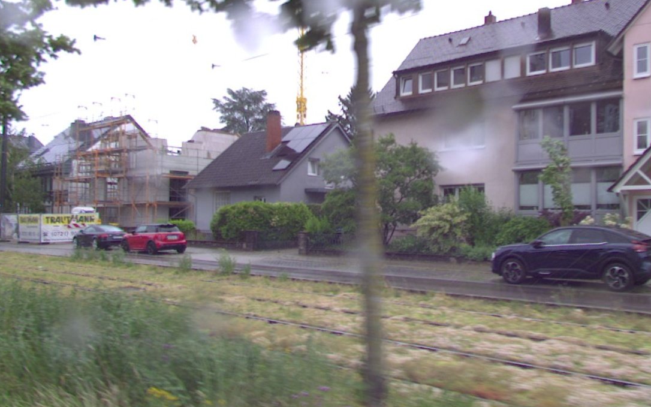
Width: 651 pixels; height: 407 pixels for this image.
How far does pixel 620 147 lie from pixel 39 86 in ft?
66.0

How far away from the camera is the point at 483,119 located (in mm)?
26539

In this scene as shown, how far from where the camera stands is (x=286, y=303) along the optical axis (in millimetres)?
11953

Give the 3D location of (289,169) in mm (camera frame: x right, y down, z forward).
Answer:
(-2159, -1996, 36326)

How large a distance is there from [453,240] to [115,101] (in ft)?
111

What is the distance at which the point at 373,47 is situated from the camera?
2.69m

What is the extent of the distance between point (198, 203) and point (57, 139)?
108 feet

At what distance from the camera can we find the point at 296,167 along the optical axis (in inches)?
1436

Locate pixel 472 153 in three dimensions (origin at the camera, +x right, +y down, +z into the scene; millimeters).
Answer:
(6693, -2211, 26930)

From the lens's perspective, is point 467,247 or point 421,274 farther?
point 467,247

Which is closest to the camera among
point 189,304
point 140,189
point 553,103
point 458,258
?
point 189,304

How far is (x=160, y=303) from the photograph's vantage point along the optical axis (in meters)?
12.1

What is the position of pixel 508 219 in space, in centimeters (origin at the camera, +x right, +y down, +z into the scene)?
(751, 62, 2414)

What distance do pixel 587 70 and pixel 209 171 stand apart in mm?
27068

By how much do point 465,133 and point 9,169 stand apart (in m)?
48.2

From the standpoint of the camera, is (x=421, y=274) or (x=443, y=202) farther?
(x=443, y=202)

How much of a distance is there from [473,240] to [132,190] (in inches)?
1296

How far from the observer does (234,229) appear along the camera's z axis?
3113 centimetres

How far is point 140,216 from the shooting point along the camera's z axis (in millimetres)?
47717

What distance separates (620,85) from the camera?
22.3 m

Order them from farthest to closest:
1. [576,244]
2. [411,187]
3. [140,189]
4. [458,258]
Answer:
[140,189] > [411,187] > [458,258] > [576,244]

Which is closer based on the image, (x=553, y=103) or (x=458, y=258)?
(x=458, y=258)

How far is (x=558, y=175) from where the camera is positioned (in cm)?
2068
